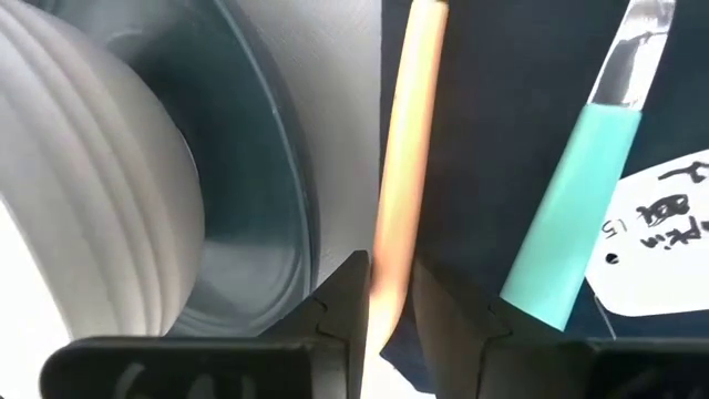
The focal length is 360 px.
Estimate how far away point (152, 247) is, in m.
0.103
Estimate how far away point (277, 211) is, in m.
0.142
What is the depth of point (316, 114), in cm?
12.2
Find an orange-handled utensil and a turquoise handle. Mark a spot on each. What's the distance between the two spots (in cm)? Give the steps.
Orange-handled utensil: at (401, 145), depth ≈ 9.2 cm
Turquoise handle: at (571, 223), depth ≈ 8.0 cm
Offset across the image ≈ 4.1 cm
Depth offset = 9.2 − 8.0 = 1.2 cm
Total distance = √(offset across the image² + depth offset²) = √(4.1² + 1.2²) = 4.3 cm
